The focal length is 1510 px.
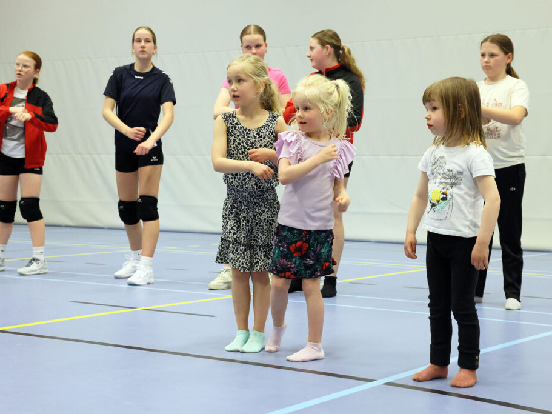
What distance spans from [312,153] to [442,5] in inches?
332

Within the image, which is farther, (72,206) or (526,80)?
(72,206)

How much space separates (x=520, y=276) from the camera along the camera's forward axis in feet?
24.7

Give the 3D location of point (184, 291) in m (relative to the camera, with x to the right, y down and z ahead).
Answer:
(-0.51, 0.47, 8.40)

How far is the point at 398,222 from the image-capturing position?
14251 mm

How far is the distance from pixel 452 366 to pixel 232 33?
35.9 ft

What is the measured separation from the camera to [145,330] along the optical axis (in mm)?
6207

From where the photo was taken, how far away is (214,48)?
15972 millimetres

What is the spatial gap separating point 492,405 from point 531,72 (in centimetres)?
892

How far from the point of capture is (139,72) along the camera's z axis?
30.9 feet

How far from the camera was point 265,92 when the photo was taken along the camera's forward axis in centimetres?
580

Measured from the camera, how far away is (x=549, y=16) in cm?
1257

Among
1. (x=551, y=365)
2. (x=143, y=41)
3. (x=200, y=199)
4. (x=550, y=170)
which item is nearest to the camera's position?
(x=551, y=365)

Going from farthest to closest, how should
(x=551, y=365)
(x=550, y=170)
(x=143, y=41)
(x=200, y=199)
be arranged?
(x=200, y=199) → (x=550, y=170) → (x=143, y=41) → (x=551, y=365)

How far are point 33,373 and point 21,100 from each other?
210 inches

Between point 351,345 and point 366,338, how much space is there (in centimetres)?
25

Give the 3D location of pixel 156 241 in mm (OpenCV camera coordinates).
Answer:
(-739, 213, 9276)

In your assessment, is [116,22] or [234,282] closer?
[234,282]

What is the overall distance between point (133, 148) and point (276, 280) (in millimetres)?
3955

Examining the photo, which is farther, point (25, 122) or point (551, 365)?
point (25, 122)

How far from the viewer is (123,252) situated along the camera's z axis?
12437 millimetres

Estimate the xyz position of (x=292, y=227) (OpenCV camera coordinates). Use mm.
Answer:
(58, 71, 5317)

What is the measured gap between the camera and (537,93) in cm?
1275
